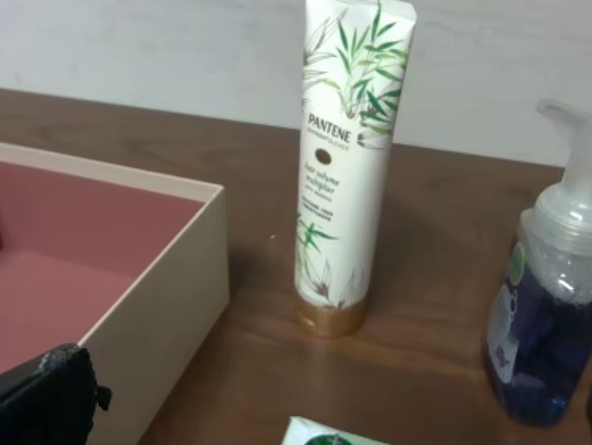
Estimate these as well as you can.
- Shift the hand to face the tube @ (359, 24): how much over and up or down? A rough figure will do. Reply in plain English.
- About 11 mm to the right and 47 mm up.
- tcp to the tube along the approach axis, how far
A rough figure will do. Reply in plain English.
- Roughly 191 mm.
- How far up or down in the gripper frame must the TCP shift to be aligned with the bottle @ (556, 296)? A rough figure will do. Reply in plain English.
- The TCP, moving up or down in the gripper's own frame to center on the bottle @ (556, 296), needs to go 74 mm down.
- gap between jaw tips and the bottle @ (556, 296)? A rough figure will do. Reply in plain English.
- Estimated at 189 mm.
